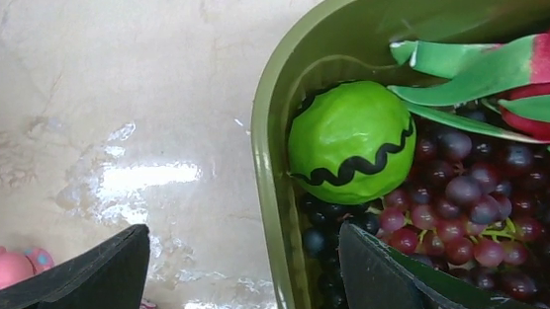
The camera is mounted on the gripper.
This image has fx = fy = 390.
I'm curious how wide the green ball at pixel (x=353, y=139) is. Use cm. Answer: Probably around 7.5 cm.
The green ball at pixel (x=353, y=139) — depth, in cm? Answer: The green ball at pixel (x=353, y=139) sits about 22.2 cm away.
